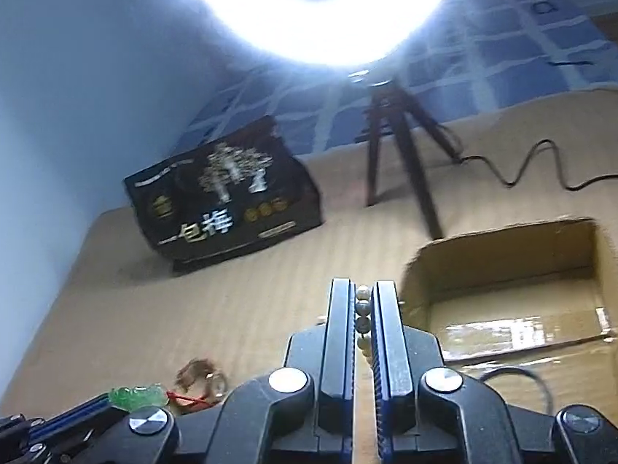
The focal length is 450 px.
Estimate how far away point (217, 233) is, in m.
0.56
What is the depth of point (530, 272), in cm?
38.0
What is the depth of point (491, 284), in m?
0.39
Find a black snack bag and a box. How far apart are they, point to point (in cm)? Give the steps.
Black snack bag: pixel (235, 195), depth ≈ 55.2 cm
Box: pixel (538, 297), depth ≈ 36.2 cm
Offset in the image plane ≈ 32.3 cm
Depth offset = 55.2 - 36.2 = 19.0 cm
Distance = √(offset in the image plane² + depth offset²) = √(32.3² + 19.0²) = 37.5 cm
